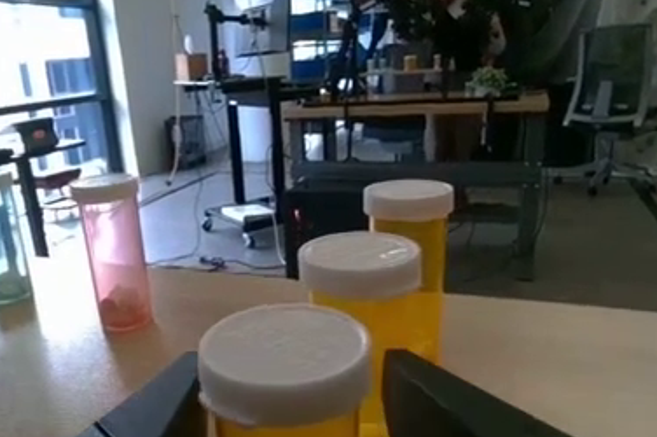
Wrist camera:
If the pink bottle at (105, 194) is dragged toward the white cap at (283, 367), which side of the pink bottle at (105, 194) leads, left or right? right
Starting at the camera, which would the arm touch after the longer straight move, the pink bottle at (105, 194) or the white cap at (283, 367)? the pink bottle
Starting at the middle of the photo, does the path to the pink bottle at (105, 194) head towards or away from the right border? away from
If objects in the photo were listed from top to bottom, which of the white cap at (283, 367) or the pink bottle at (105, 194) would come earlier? the pink bottle
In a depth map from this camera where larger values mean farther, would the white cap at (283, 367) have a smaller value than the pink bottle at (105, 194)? yes
